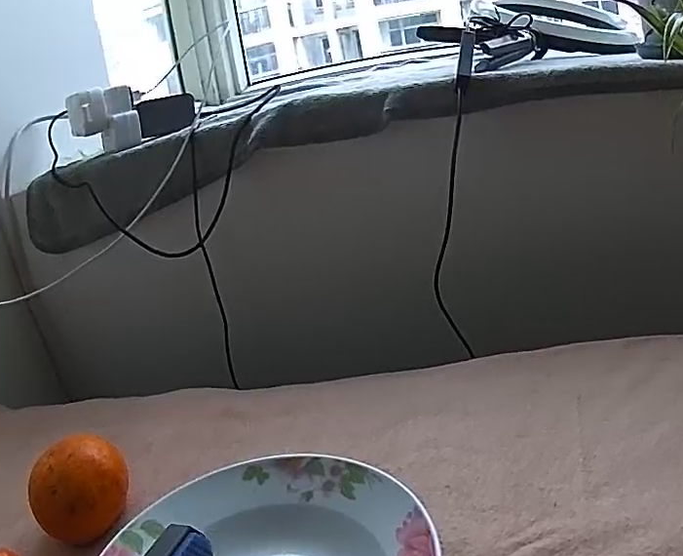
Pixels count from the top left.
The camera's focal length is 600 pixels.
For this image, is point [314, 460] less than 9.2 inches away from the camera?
no

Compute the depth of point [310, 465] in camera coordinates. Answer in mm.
Roughly 308 millimetres from the viewpoint.

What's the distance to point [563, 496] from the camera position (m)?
It's about 0.276 metres away.

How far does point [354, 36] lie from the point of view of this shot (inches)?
Point [354, 36] sits about 49.8 inches away.

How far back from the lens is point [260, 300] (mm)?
That's 582 millimetres.

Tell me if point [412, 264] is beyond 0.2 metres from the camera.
yes

